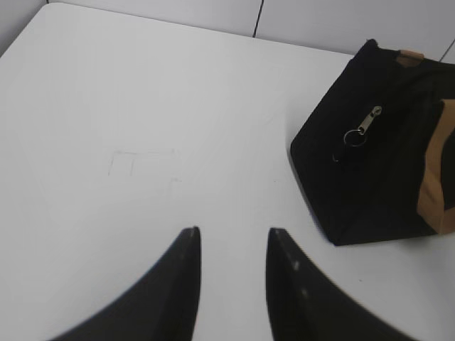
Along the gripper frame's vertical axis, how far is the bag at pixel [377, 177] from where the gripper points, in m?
It's 0.067 m down in the gripper's frame.
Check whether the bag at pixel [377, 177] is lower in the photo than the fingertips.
No.
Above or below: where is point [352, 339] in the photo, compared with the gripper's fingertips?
In the photo, point [352, 339] is below the gripper's fingertips.
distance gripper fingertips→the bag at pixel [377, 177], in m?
The gap is 0.273 m.
